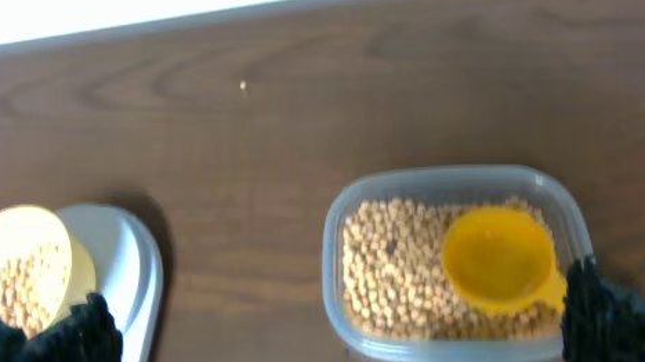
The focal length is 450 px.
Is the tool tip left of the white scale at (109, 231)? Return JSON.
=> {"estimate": false}
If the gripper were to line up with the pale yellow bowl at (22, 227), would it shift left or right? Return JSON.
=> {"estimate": "left"}
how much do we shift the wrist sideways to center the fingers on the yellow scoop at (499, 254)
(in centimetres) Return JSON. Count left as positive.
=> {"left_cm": -11.0}
